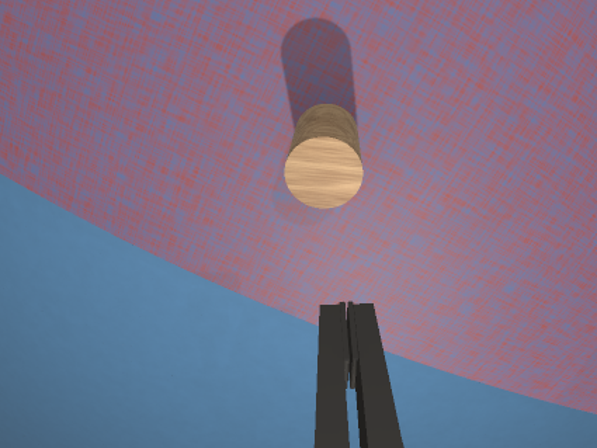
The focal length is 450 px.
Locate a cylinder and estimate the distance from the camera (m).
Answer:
(325,157), 0.243 m

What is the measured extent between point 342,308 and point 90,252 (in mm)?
1579

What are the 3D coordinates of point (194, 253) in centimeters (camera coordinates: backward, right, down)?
(-37.0, -8.8, 2.6)

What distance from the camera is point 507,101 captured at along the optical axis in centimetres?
28.3

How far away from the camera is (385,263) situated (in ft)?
1.179

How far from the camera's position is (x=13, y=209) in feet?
4.788

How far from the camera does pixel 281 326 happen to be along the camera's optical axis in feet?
5.271

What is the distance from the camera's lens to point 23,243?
1536 millimetres

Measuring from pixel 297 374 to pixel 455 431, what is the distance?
0.879 m

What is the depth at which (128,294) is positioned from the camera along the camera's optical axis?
5.247ft

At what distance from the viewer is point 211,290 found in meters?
1.545

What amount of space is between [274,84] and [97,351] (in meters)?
1.876

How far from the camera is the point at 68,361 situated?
1.879 meters

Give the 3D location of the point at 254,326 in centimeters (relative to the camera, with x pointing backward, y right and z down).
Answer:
(-161.8, -16.2, 38.0)
